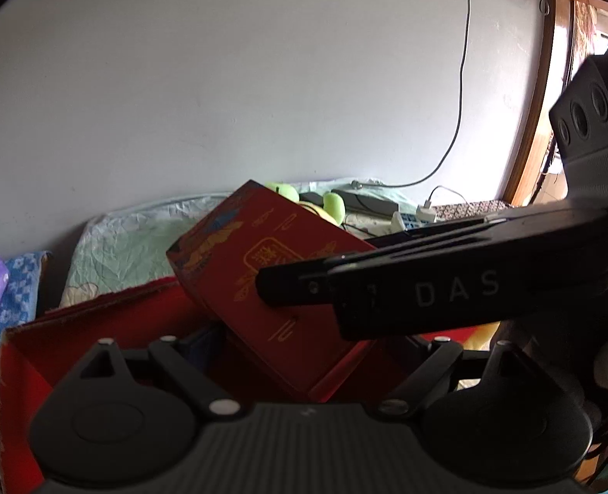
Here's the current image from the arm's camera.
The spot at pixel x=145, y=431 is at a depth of 4.5 centimetres.
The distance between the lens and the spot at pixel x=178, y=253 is 15.0 centimetres.
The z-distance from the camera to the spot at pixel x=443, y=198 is 104.8 centimetres.
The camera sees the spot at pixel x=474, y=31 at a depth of 67.8 centimetres.
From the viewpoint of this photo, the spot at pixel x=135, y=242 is 46.1 centimetres away.
